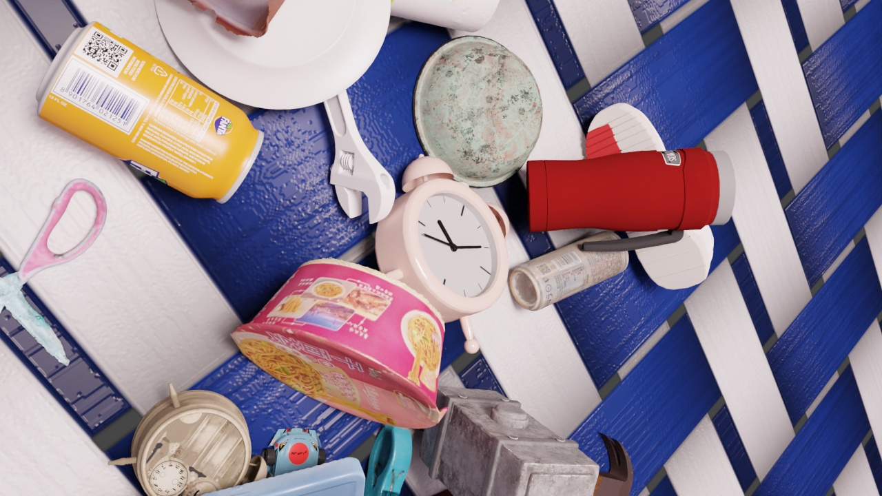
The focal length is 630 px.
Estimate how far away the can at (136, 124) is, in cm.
47.4
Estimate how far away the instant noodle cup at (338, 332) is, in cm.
52.8
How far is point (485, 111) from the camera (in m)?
0.630
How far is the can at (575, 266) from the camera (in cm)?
70.7
